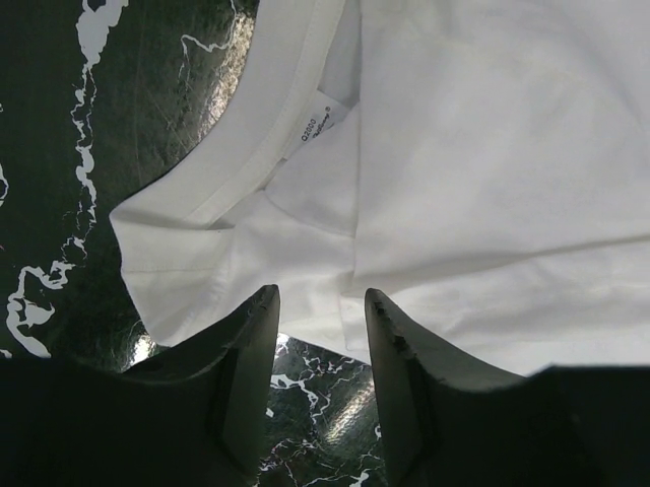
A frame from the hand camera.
Q1. Depth-wise, which is further back, the surface at column 154, row 87 or the surface at column 603, row 281?
A1. The surface at column 603, row 281 is further.

Q2. Depth-wise, which is further back, the surface at column 591, row 59 or the surface at column 547, row 193?
A2. The surface at column 547, row 193 is further.

Q3. Depth-wise, which is further back, the surface at column 413, row 448 or the surface at column 489, row 341?
A3. The surface at column 489, row 341 is further.

Q4. what depth is the surface at column 63, row 317 at
(Unit: m)
A4. Roughly 0.22 meters from the viewpoint.

Q5. Quick check: how far is the surface at column 154, row 87 from the surface at column 591, row 59 (m)?
A5. Roughly 0.17 meters in a straight line.

Q6. How long would a straight line from the surface at column 489, row 341 to the surface at column 63, row 317 be (m)?
A6. I get 0.23 meters.

Q7. Give the 3D distance separating the surface at column 603, row 281 and the surface at column 413, row 448. (Unit: m)
A7. My estimate is 0.15 meters.

